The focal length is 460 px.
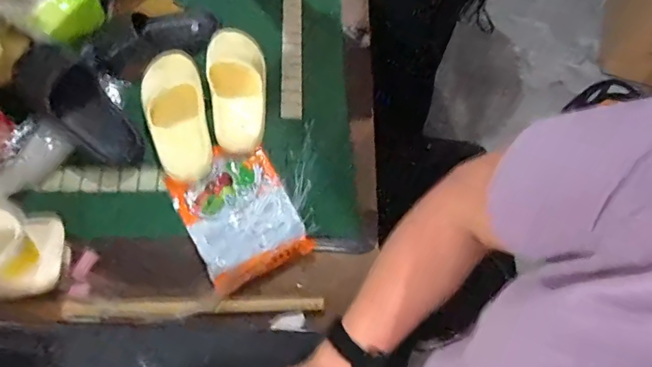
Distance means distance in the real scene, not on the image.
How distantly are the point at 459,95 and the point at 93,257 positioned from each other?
4.977ft

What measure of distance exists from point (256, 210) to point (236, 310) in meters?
0.168

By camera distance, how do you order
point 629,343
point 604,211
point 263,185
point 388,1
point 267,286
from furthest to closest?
point 388,1 > point 263,185 > point 267,286 > point 604,211 > point 629,343

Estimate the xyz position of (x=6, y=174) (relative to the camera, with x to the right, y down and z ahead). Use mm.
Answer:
(-504, -15, 728)

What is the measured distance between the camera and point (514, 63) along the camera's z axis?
1.893m

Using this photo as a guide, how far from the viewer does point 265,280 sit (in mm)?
703

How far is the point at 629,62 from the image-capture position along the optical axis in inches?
67.27

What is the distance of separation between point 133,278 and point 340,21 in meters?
0.638

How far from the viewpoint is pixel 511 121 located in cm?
180.5

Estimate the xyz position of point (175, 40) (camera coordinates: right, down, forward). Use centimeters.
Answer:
(-29.3, -27.8, 89.4)

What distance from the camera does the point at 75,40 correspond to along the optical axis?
841mm

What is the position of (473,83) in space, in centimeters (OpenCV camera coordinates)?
(59.4, -40.3, 185.7)

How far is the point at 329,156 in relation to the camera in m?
0.814

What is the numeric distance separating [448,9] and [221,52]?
21.22 inches

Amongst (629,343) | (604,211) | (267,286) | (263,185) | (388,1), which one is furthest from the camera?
(388,1)

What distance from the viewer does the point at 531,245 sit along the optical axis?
0.339m

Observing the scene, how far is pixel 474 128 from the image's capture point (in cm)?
180.4

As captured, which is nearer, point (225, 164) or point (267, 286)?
point (267, 286)

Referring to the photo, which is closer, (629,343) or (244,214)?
(629,343)

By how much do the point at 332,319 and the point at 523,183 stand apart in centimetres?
42.8

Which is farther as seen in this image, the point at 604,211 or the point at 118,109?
the point at 118,109

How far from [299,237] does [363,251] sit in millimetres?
105

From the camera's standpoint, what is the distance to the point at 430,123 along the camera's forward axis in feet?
6.006
